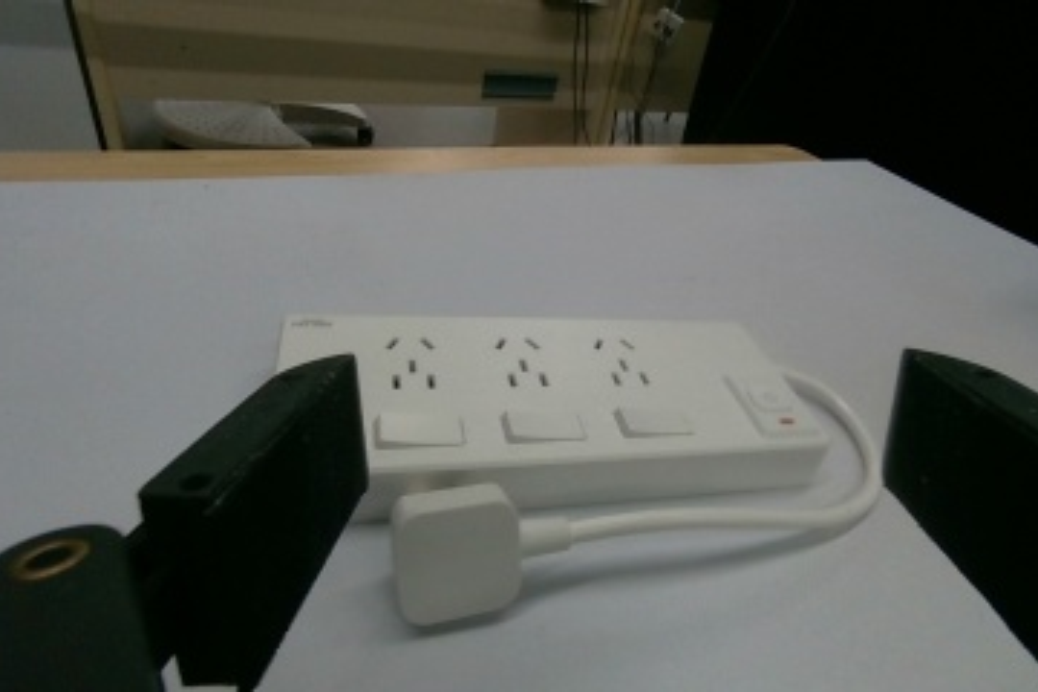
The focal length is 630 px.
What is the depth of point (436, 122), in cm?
203.7
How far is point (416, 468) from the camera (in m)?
0.202
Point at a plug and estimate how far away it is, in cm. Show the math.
Position in the image: (454, 552)
Endpoints: (397, 564), (568, 536)
Size in pixels = sqrt((568 - 397)^2 + (564 - 536)^2) = 173 px
Physical size ≈ 5.2 cm
Depth = focal length * physical size / size in pixels = 630 * 5.2 / 173 = 18.9 cm
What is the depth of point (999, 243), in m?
0.574
